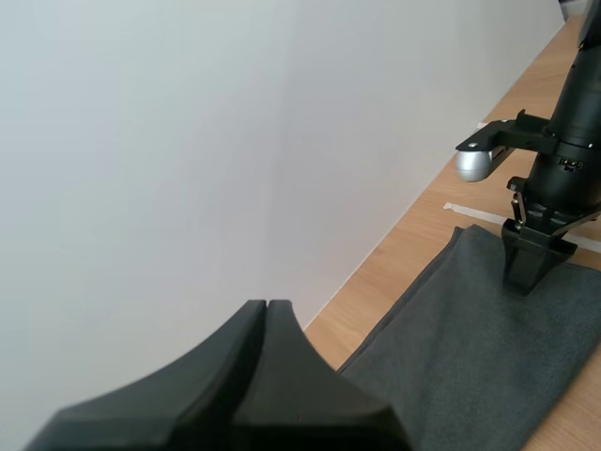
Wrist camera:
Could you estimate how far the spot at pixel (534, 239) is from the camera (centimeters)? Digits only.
30.5
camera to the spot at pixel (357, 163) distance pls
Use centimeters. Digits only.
51.7
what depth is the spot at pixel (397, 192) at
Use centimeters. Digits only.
56.4
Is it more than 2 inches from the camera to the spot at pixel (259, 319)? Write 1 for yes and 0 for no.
1
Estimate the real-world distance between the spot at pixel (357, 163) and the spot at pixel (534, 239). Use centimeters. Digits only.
26.3
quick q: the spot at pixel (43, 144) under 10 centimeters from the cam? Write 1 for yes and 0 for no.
0
